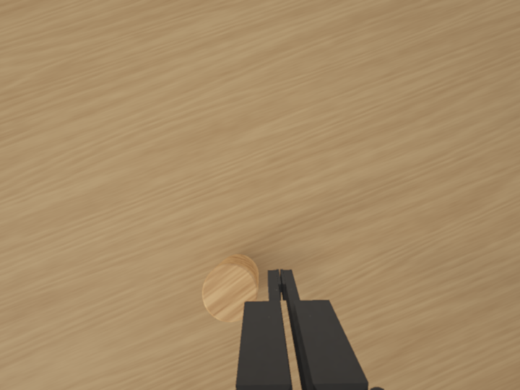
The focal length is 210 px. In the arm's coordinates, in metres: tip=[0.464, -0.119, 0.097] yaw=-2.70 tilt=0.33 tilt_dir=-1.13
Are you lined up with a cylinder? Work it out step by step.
Cylinder: at (230, 287)
Spot straight below the gripper: (272, 257)
Offset right in the picture ~ -0.033 m
Offset up in the picture ~ -0.013 m
Picture right, in the arm's axes = (cos(yaw), sin(yaw)) = (cos(-2.70), sin(-2.70)) = (-0.904, -0.427)
Picture up, in the arm's axes = (-sin(yaw), cos(yaw)) = (0.427, -0.904)
Move = offset right * picture right + offset up * picture up = -0.033 * (-0.904, -0.427) + (-0.013) * (0.427, -0.904) = (0.024, 0.026) m
New position = tip + move = (0.464, -0.119) + (0.024, 0.026) = (0.488, -0.093) m
Distance to move = sqrt(0.024**2 + 0.026**2) = 0.035 m
Lined up (within 0.02 m)? 0.035 >= 0.02, so no
